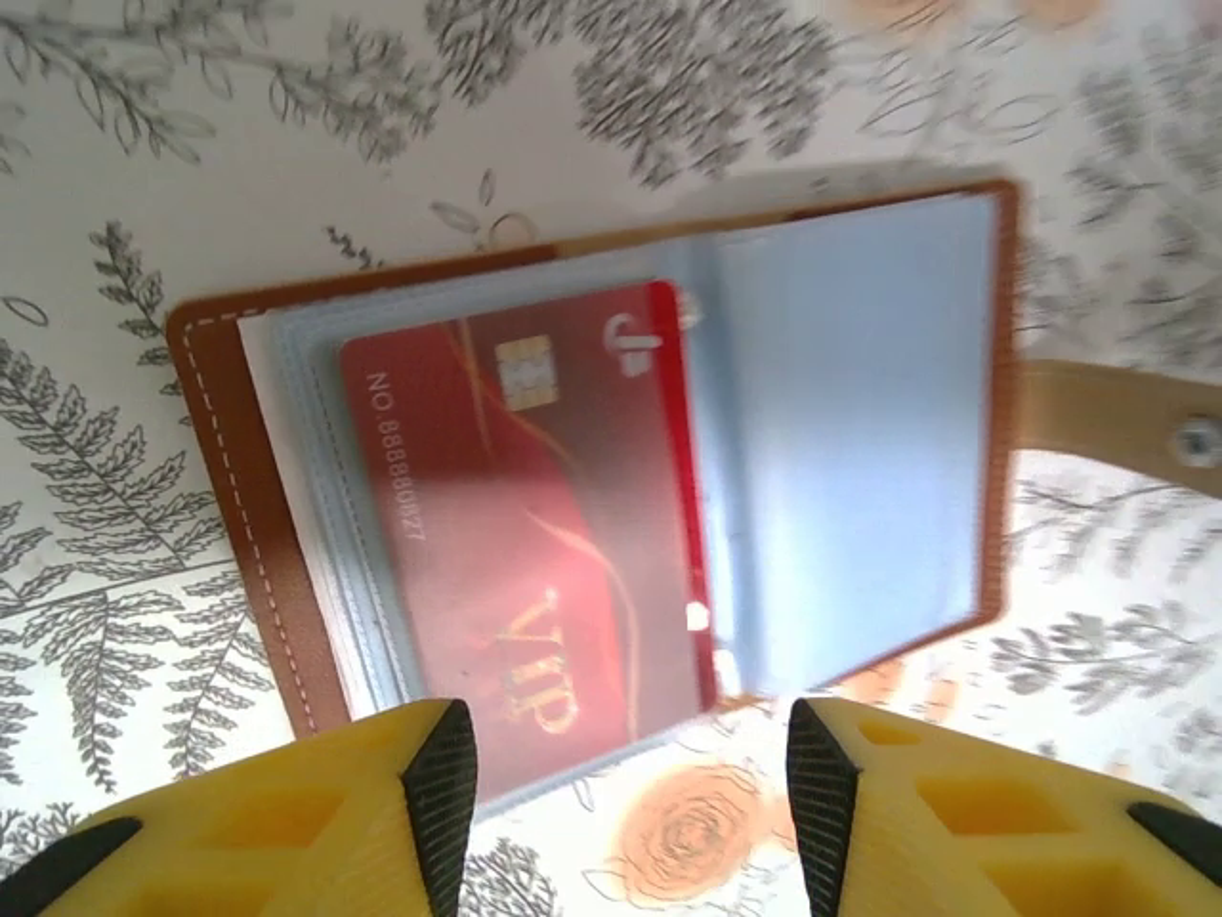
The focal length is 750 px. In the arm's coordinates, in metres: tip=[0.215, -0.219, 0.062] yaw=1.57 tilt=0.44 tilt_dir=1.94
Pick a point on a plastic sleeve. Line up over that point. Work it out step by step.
Plastic sleeve: at (862, 440)
Spot straight below the gripper: (540, 604)
Offset right in the image ~ 0.069 m
Offset up in the image ~ 0.019 m
Image right, in the arm's axes = (cos(yaw), sin(yaw)) = (cos(1.57), sin(1.57)) = (0.001, 1.000)
Image up, in the arm's axes = (-sin(yaw), cos(yaw)) = (-1.000, 0.001)
Move = offset right * image right + offset up * image up = 0.069 * (0.001, 1.000) + 0.019 * (-1.000, 0.001) = (-0.019, 0.069) m
New position = tip + move = (0.215, -0.219) + (-0.019, 0.069) = (0.196, -0.150) m
Distance to move = sqrt((-0.019)**2 + 0.069**2) = 0.072 m
Lined up to begin with (within 0.02 m)? 0.072 >= 0.02, so no
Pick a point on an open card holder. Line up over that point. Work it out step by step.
Open card holder: at (230, 497)
Spot straight below the gripper: (540, 604)
Offset right in the image ~ -0.044 m
Offset up in the image ~ 0.024 m
Image right, in the arm's axes = (cos(yaw), sin(yaw)) = (cos(1.57), sin(1.57)) = (0.001, 1.000)
Image up, in the arm's axes = (-sin(yaw), cos(yaw)) = (-1.000, 0.001)
Move = offset right * image right + offset up * image up = -0.044 * (0.001, 1.000) + 0.024 * (-1.000, 0.001) = (-0.024, -0.044) m
New position = tip + move = (0.215, -0.219) + (-0.024, -0.044) = (0.191, -0.263) m
Distance to move = sqrt((-0.024)**2 + (-0.044)**2) = 0.050 m
Lined up to begin with (within 0.02 m)? 0.050 >= 0.02, so no
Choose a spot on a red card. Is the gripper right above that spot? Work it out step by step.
Red card: at (526, 516)
Spot straight below the gripper: (540, 604)
Offset right in the image ~ -0.001 m
Offset up in the image ~ 0.016 m
Image right, in the arm's axes = (cos(yaw), sin(yaw)) = (cos(1.57), sin(1.57)) = (0.001, 1.000)
Image up, in the arm's axes = (-sin(yaw), cos(yaw)) = (-1.000, 0.001)
Move = offset right * image right + offset up * image up = -0.001 * (0.001, 1.000) + 0.016 * (-1.000, 0.001) = (-0.016, -0.001) m
New position = tip + move = (0.215, -0.219) + (-0.016, -0.001) = (0.199, -0.220) m
Distance to move = sqrt((-0.016)**2 + (-0.001)**2) = 0.016 m
Lined up (within 0.02 m)? 0.016 < 0.02, so yes
